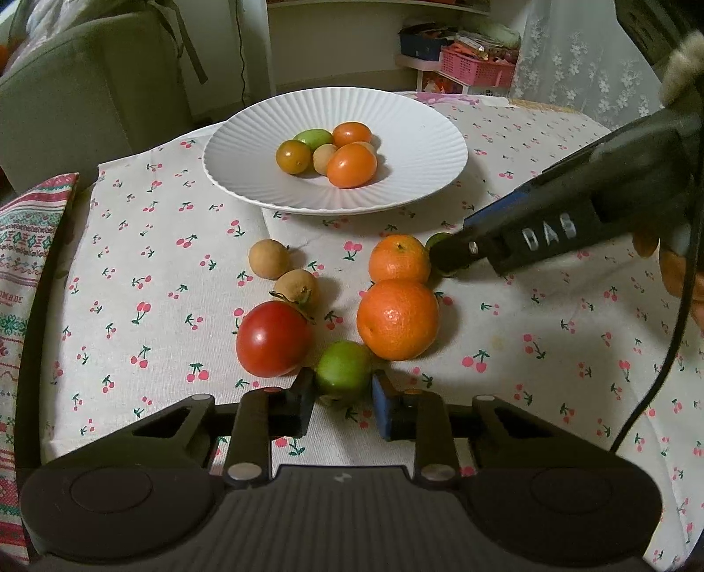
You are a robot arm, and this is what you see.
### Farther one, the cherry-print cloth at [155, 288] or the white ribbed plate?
white ribbed plate

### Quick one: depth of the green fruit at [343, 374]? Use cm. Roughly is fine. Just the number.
14

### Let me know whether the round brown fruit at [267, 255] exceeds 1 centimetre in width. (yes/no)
yes

